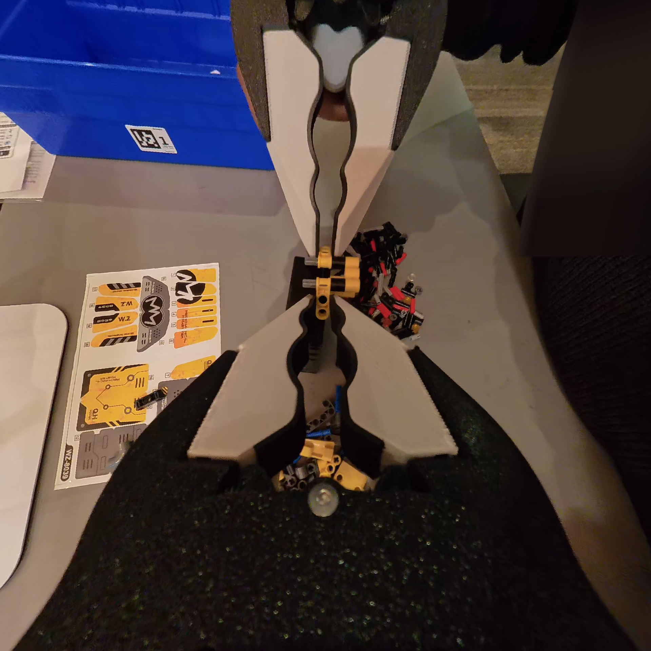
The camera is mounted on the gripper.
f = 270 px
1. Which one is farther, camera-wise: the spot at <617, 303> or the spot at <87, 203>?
From the camera's viewpoint, the farther of the spot at <617, 303> and the spot at <87, 203> is the spot at <87, 203>.
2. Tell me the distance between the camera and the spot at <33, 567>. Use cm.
The camera is separated from the spot at <33, 567> by 19.8 cm.
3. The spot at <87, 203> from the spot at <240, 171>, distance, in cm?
Straight-line distance, the spot at <87, 203> to the spot at <240, 171>: 17.1 cm.
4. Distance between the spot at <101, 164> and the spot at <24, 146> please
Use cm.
The Euclidean distance from the spot at <101, 164> to the spot at <24, 146> measures 9.4 cm.
